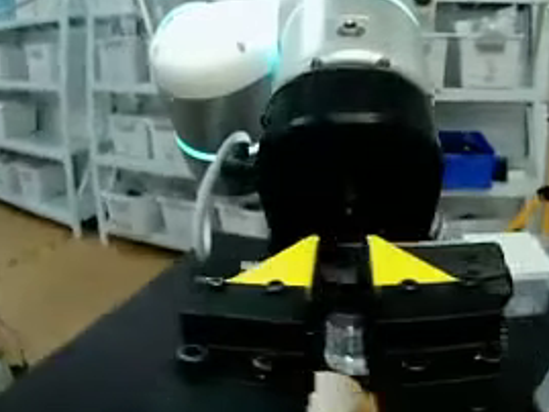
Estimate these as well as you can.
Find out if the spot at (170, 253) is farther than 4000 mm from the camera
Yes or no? no
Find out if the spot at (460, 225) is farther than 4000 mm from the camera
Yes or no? no
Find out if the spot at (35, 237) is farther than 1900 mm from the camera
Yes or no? yes
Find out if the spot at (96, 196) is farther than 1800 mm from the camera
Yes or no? yes
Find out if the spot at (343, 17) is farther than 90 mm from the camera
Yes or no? yes
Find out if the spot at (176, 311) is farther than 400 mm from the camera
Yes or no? yes
